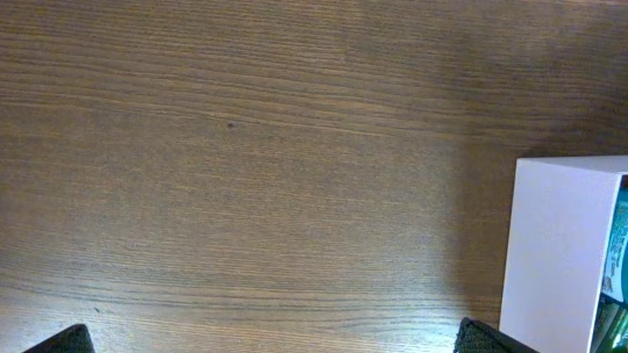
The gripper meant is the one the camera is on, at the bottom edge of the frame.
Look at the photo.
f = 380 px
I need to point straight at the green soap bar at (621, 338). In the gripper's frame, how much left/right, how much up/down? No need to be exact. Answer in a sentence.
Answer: It's 27 centimeters right and 15 centimeters down in the gripper's frame.
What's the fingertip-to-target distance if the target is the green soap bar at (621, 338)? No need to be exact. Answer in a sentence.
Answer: The Euclidean distance from the gripper fingertips to the green soap bar at (621, 338) is 34 centimeters.
